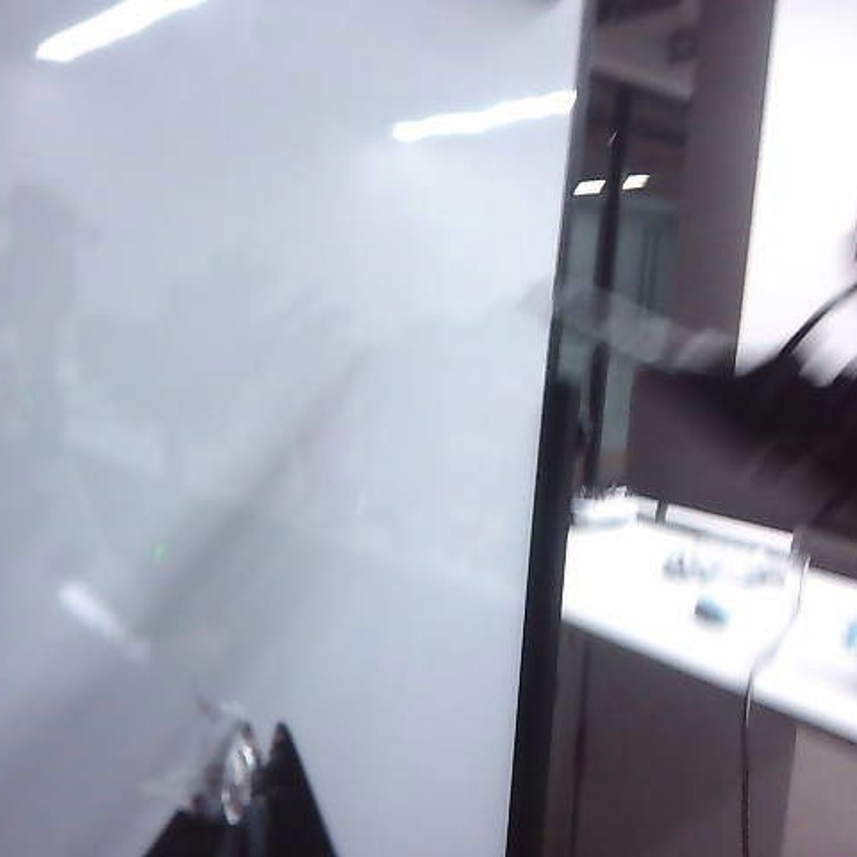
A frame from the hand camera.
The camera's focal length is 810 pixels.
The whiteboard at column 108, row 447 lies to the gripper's left.
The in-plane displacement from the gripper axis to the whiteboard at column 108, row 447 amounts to 12.4 cm to the left and 15.2 cm down.
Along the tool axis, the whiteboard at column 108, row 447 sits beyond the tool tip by 33.2 cm.
